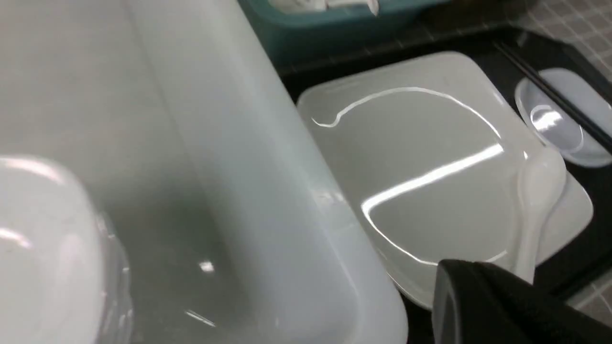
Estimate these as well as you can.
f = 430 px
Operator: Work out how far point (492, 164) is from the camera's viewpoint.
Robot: about 43.8 cm
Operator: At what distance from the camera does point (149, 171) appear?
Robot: about 35.9 cm
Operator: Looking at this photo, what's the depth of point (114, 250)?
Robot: about 20.3 cm
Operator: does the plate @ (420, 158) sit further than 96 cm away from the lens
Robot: no
